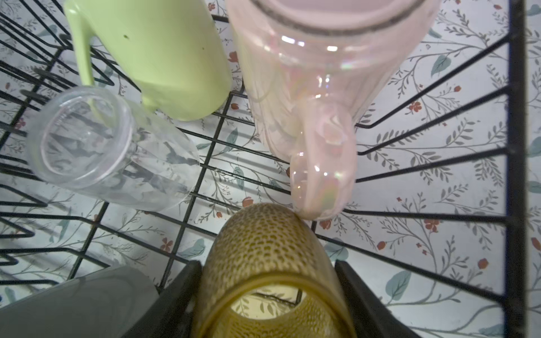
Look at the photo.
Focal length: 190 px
Is the surface at x=48, y=304 in front of the surface at x=357, y=220, as seen from the camera? Reply YES or NO.
Answer:
YES.
Determine the distance from the surface at x=250, y=299 to the surface at x=357, y=220. Give it in cm.
Answer:
12.1
Checking: how far is the surface at x=422, y=43 from the surface at x=454, y=55? Give it in cm.
Answer:
3.6
What depth does the camera see the surface at x=454, y=55 at? Give it in cm.
Answer:
21.8
What depth would a depth sensor at the camera report for the surface at x=422, y=43? Give it in cm.
Answer:
22.5
Give me the range from the camera to the surface at x=467, y=69. Give it in cm.
Answer:
21.3
Give me the depth of the surface at x=250, y=299. Give it in cm.
Answer:
17.0
